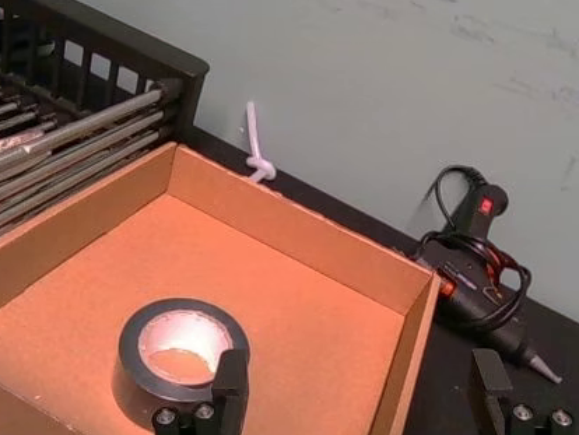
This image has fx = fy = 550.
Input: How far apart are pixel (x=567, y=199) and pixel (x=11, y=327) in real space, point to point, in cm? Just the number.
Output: 36.3
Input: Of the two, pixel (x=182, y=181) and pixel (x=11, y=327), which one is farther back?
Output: pixel (x=182, y=181)
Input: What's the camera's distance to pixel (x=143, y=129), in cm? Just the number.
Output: 35.0
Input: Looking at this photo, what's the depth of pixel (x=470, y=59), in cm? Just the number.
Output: 38.1
